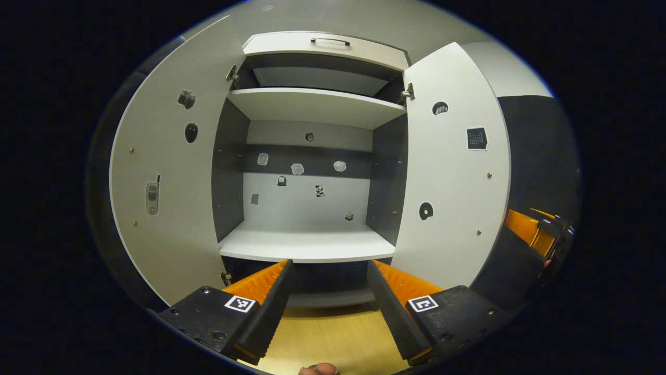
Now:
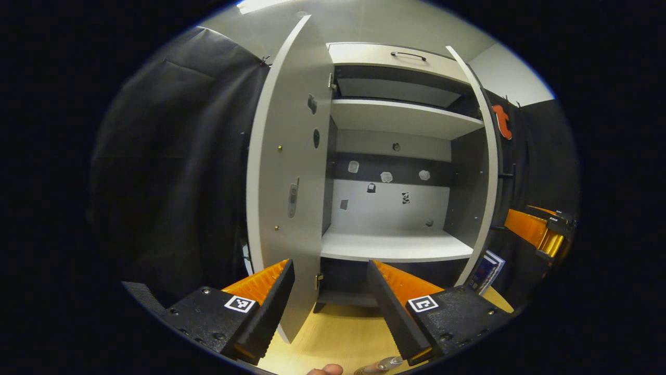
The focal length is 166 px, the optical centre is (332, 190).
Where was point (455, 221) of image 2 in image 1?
[376, 215]
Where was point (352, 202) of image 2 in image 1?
[263, 196]
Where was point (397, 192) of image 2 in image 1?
[310, 185]
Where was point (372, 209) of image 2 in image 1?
[284, 203]
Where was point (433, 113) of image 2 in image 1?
[344, 98]
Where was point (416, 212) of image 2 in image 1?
[333, 206]
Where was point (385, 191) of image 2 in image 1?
[297, 184]
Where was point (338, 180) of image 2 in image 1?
[248, 173]
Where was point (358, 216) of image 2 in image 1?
[269, 212]
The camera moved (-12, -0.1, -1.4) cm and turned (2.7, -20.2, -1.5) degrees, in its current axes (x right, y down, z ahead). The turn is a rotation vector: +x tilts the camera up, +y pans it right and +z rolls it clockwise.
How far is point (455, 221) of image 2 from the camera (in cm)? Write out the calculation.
In image 1: (376, 215)
Lens distortion: too large to triangulate
Depth ≈ 48.0 cm
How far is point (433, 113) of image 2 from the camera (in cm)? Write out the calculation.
In image 1: (344, 98)
Lens distortion: too large to triangulate
Depth ≈ 35.1 cm
